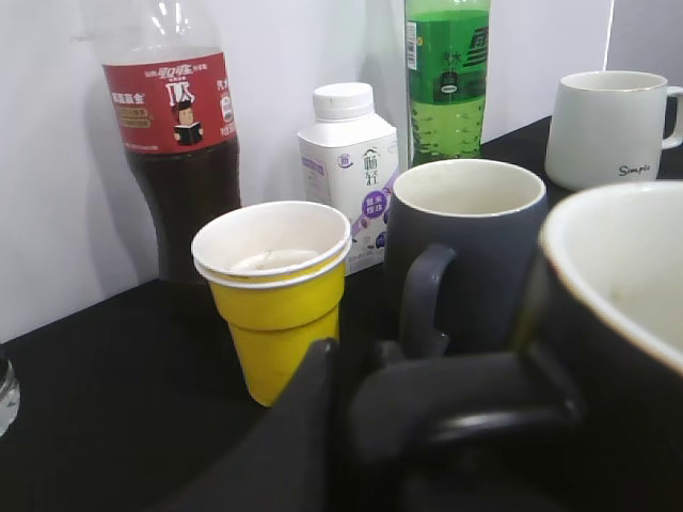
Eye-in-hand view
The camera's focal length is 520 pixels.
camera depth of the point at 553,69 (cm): 67
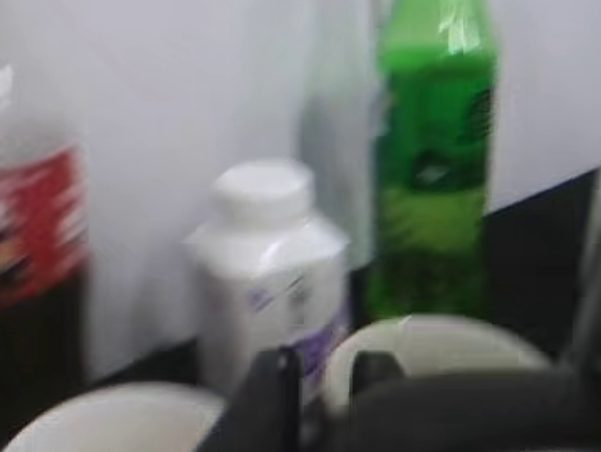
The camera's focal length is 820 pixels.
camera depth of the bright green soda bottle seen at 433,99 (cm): 38
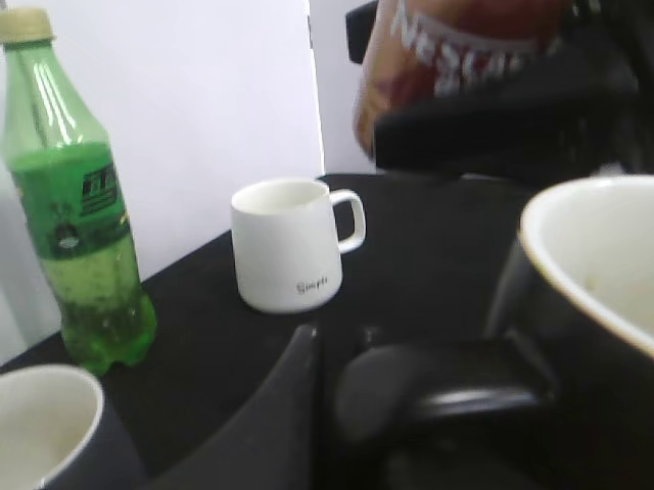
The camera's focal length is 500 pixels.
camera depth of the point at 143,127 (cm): 48
